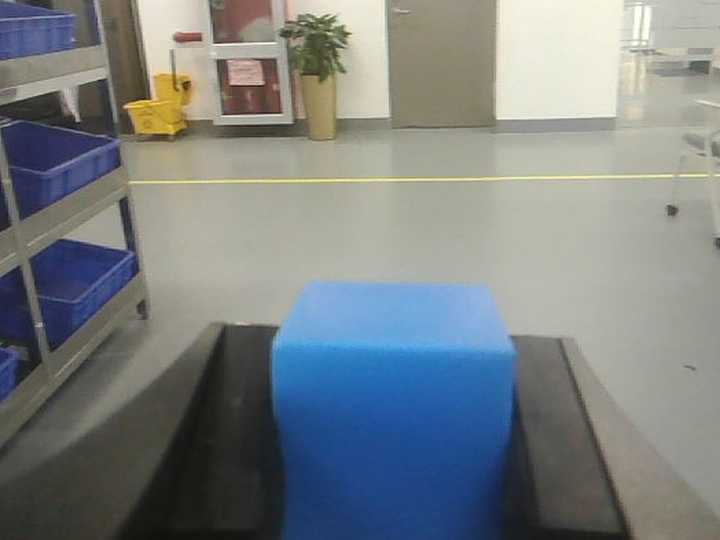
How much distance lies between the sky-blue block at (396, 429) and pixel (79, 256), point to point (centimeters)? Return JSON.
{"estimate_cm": 250.8}
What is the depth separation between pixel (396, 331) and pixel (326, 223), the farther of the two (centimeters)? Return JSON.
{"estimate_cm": 335.3}
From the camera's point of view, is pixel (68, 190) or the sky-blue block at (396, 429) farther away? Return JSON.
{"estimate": "pixel (68, 190)"}
